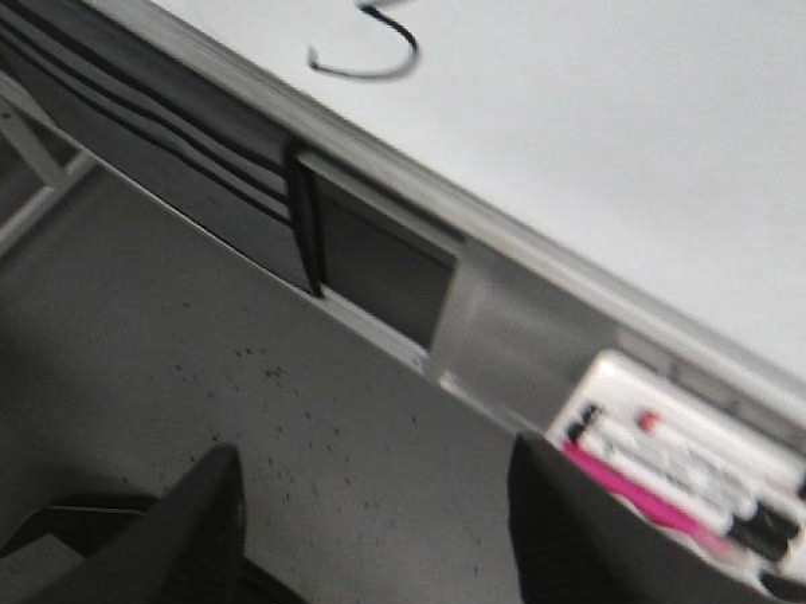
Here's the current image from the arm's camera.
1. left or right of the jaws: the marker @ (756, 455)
right
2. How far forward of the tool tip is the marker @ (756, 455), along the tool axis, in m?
0.246
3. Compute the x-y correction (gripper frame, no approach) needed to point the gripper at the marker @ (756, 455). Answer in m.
0.232 right and 0.156 down
